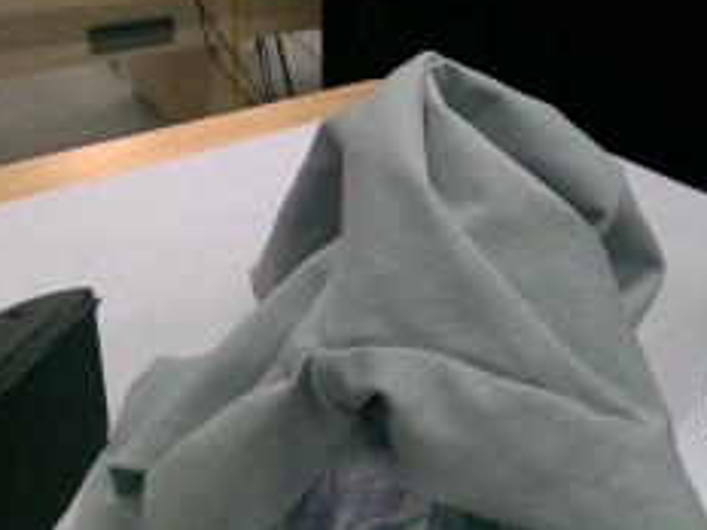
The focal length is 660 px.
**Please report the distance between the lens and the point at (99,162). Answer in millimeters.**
534 mm.

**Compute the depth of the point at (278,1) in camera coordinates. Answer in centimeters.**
167.9 cm.

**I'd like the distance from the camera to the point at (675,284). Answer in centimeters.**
43.3 cm.

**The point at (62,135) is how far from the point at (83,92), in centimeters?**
31.4 cm.

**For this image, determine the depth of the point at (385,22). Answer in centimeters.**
129.3 cm.

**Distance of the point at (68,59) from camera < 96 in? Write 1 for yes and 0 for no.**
1

